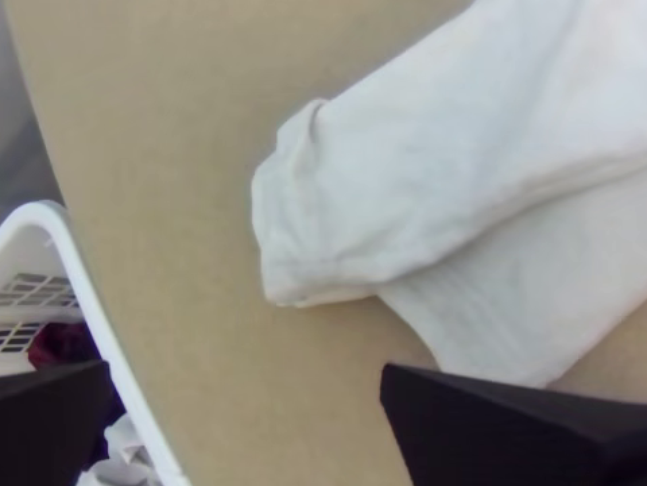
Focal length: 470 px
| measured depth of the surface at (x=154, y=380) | 25.5 centimeters |
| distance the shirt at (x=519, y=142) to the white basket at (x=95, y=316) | 25.9 centimeters |
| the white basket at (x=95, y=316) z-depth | 27.0 centimeters |
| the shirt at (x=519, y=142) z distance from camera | 15.3 centimeters |
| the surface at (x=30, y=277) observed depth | 36.0 centimeters |
